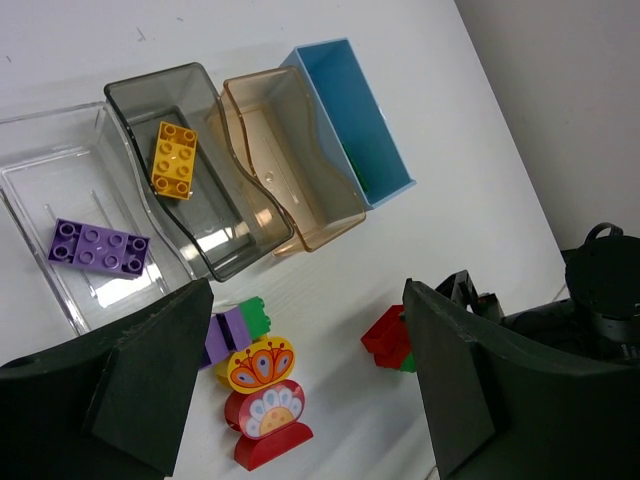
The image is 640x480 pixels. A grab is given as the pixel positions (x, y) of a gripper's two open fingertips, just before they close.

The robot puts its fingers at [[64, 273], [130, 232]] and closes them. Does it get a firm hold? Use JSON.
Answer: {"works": false, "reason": "blocked"}

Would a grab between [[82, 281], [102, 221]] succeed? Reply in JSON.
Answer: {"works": true}

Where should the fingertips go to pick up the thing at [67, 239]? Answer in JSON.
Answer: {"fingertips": [[89, 286], [108, 218]]}

